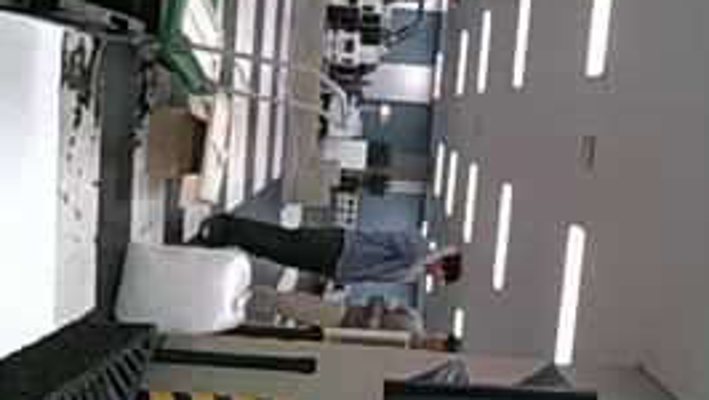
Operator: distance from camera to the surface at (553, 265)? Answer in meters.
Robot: 5.099 m
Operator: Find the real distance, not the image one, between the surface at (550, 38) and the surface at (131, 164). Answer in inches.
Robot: 175.0 in
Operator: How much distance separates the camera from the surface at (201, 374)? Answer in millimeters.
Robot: 2760 mm
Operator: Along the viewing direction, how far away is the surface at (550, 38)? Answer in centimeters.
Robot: 560.3 cm
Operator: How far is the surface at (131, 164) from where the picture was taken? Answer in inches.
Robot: 103.0 in
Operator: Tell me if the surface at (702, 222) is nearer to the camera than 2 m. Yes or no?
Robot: no
